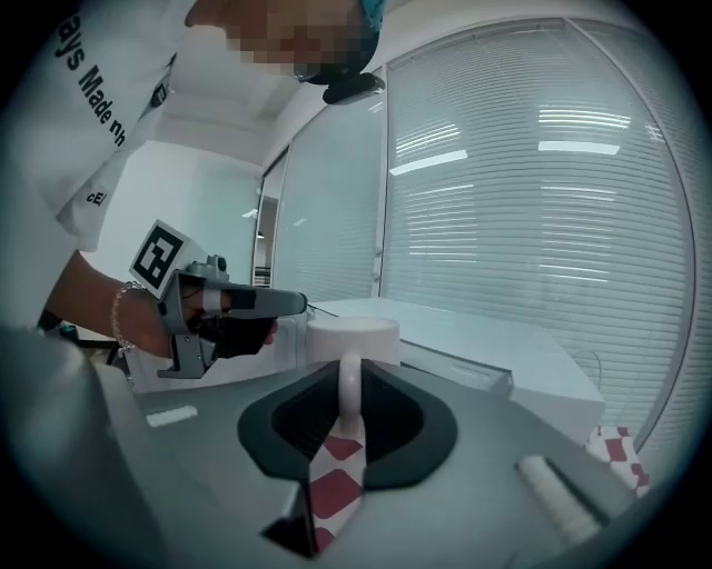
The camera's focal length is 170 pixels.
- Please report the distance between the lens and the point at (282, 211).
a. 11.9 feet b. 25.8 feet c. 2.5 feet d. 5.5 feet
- d
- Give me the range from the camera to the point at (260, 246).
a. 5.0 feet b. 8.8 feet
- b
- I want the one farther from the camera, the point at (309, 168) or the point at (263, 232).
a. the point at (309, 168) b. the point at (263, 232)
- b
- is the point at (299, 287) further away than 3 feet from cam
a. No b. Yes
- b
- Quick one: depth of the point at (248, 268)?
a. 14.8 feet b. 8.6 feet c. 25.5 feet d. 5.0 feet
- b
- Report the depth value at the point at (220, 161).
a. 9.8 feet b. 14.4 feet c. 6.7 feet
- c
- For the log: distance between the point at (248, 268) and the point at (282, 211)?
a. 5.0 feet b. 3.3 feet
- a
